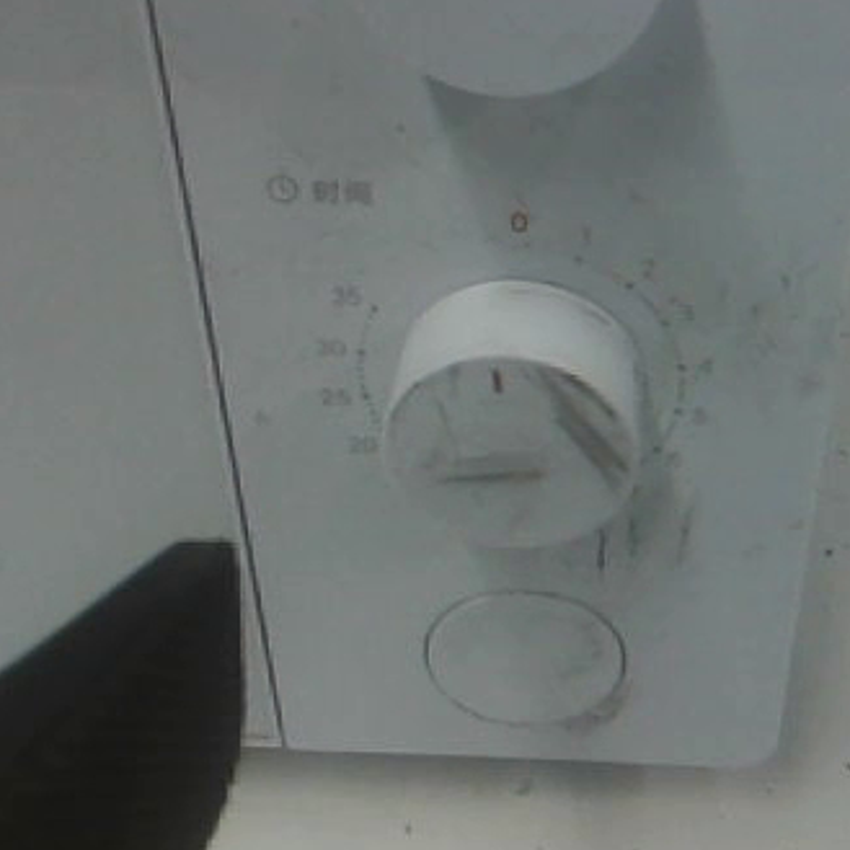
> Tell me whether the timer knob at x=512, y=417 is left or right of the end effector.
left
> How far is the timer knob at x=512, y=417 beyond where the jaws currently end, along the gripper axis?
2.3 in
